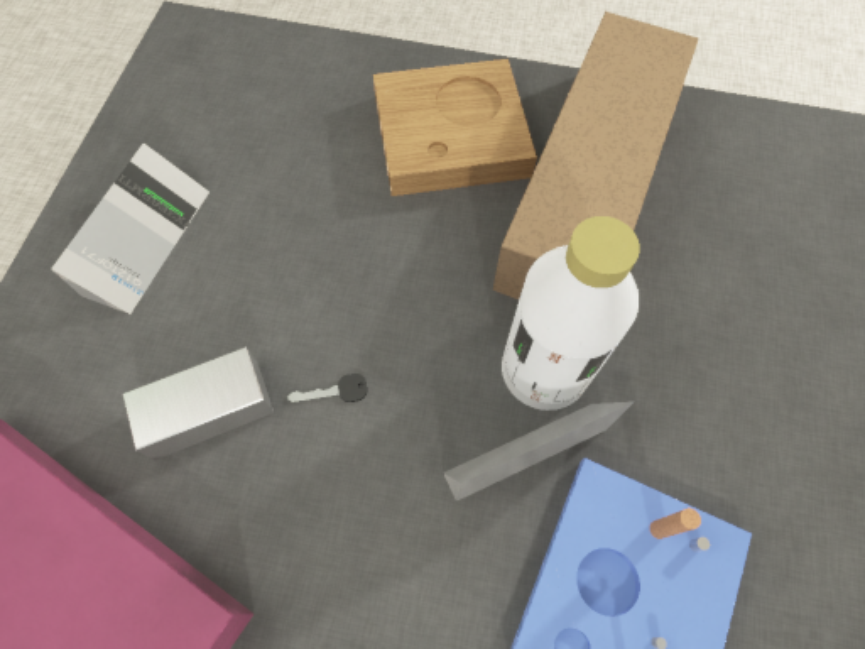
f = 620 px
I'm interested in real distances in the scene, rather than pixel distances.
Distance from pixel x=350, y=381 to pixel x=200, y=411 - 0.094 meters
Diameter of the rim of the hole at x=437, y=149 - 0.015 meters
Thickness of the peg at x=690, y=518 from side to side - 0.010 meters
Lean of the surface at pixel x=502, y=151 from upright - 89 degrees
